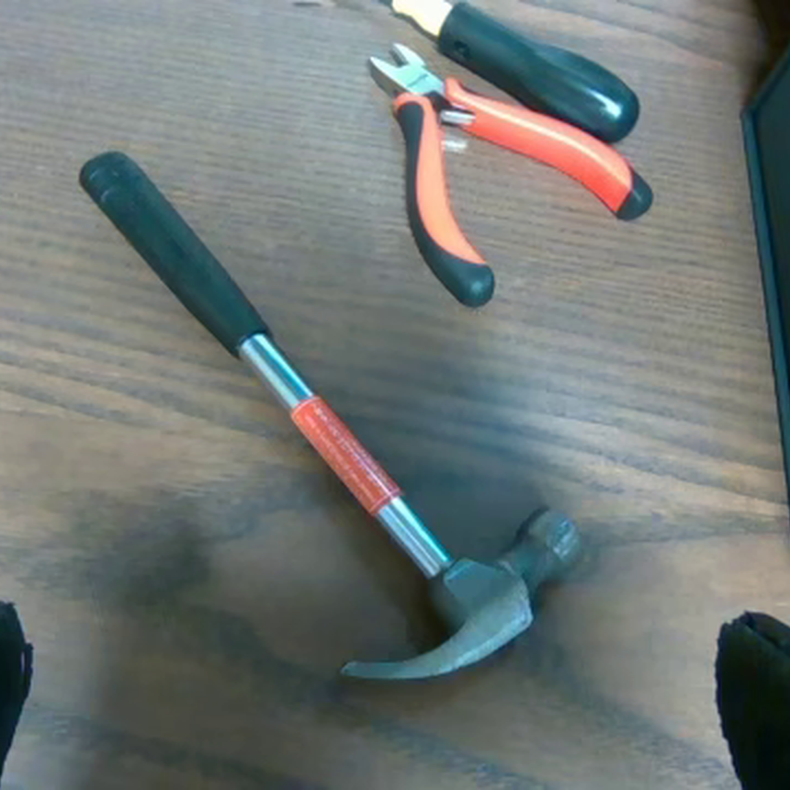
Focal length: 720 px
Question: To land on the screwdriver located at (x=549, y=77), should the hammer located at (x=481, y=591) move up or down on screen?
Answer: up

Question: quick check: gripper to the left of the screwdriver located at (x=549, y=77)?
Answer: yes

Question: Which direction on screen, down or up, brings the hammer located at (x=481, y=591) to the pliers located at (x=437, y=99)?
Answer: up

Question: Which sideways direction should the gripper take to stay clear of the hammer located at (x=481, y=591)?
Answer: left

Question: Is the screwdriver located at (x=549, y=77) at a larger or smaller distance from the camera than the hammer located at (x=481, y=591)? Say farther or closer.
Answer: farther

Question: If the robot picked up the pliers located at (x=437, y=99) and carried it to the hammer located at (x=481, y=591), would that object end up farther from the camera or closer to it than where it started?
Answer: closer

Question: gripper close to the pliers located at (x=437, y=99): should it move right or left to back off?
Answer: left

